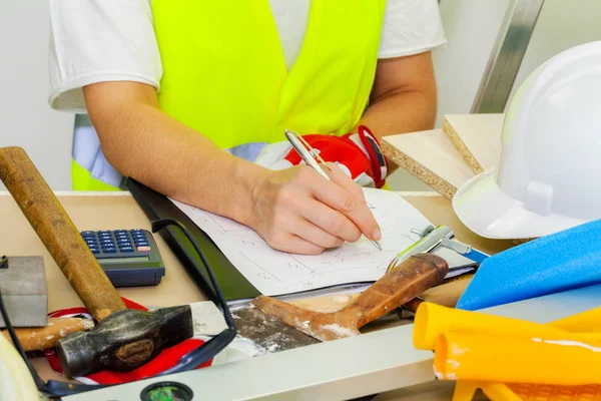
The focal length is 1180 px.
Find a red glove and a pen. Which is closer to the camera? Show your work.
Red glove: pixel (337, 151), depth ~ 123.9 cm
Pen: pixel (311, 158), depth ~ 109.2 cm
Comparison: 109.2 < 123.9
Answer: pen
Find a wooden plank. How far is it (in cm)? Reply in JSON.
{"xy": [429, 159], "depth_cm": 124.3}
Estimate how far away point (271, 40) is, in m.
1.376
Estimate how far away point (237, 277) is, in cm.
98.2
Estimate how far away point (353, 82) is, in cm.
146.1
